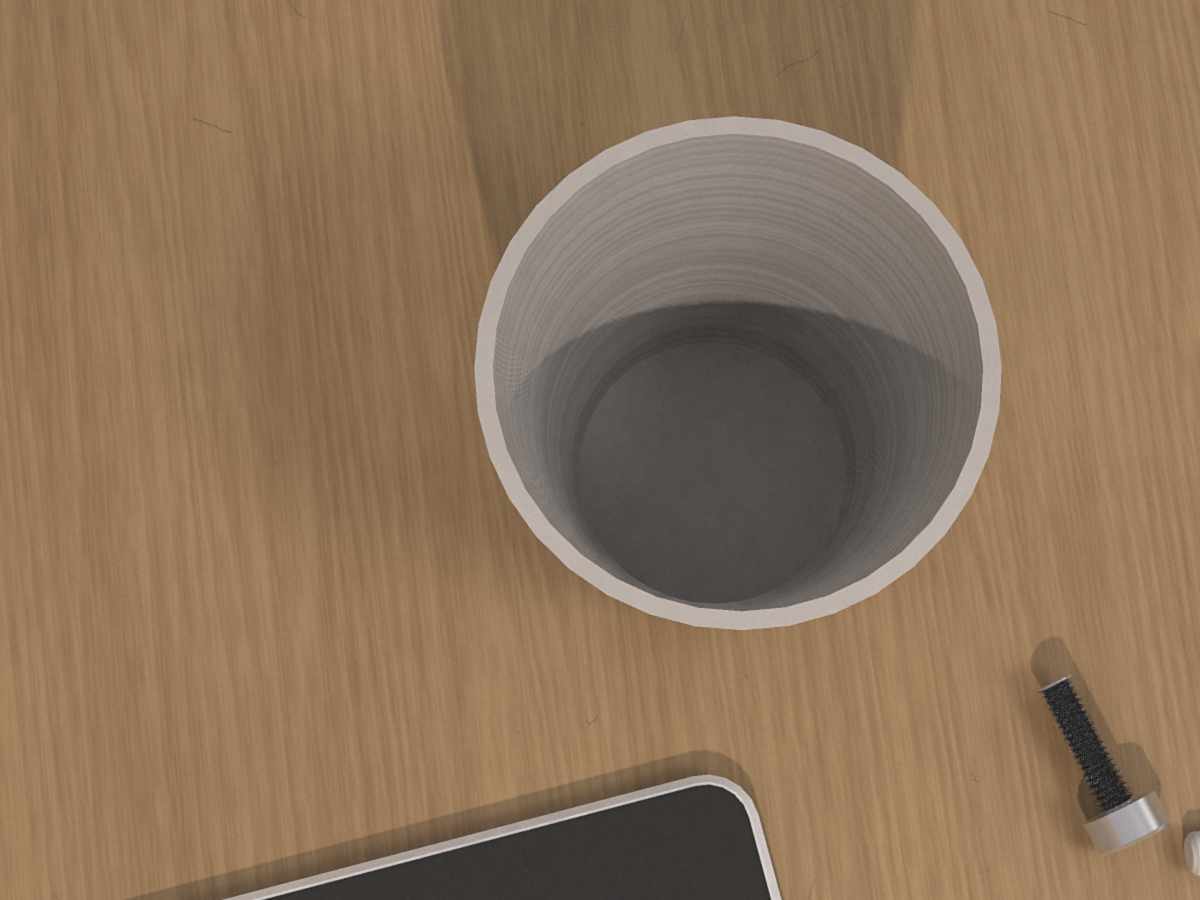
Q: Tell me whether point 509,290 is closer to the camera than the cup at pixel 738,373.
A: yep
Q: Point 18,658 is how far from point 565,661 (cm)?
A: 11.0 cm
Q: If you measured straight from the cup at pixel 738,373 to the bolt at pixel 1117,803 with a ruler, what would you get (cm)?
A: 11.3 cm
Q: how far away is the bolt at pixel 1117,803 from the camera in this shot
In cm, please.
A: 43.4 cm
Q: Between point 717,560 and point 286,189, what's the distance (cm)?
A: 11.9 cm
